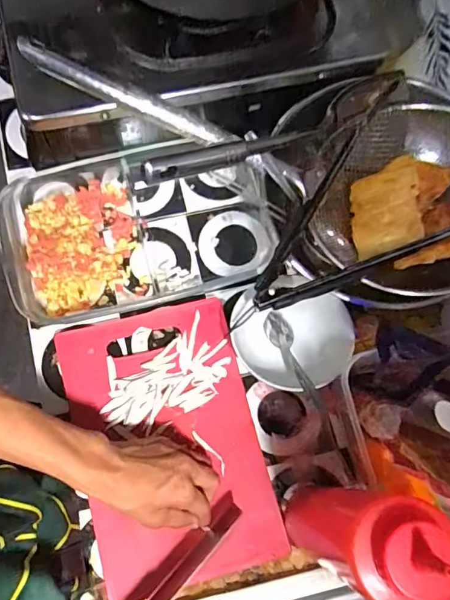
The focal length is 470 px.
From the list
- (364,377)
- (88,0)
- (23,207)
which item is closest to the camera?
(364,377)

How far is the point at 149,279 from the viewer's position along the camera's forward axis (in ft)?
1.73

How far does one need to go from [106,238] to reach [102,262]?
1.41 inches

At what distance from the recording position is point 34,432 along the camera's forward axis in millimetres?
361

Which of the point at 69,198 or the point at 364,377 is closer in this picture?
the point at 364,377

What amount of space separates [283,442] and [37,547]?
0.848ft

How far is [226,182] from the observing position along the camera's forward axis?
567mm

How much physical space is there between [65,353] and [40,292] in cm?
7.1

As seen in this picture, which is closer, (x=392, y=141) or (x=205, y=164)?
(x=205, y=164)

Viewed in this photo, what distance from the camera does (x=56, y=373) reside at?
0.49 metres

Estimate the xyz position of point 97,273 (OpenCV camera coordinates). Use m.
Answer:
(-0.142, -0.029, 0.516)

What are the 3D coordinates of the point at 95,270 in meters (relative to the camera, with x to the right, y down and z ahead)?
(-0.144, -0.032, 0.516)

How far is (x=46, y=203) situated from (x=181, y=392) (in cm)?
26.2

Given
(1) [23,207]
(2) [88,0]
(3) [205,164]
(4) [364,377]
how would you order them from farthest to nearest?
(2) [88,0]
(1) [23,207]
(4) [364,377]
(3) [205,164]

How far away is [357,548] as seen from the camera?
273mm

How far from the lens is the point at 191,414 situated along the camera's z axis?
0.49m

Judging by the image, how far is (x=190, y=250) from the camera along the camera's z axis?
1.787 ft

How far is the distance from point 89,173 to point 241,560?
455 mm

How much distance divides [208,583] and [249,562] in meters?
0.04

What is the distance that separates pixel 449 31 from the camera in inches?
21.92

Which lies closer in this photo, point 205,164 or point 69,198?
point 205,164

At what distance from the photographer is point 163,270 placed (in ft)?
1.74

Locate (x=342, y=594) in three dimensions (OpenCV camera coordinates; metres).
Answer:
(0.112, 0.281, 0.426)
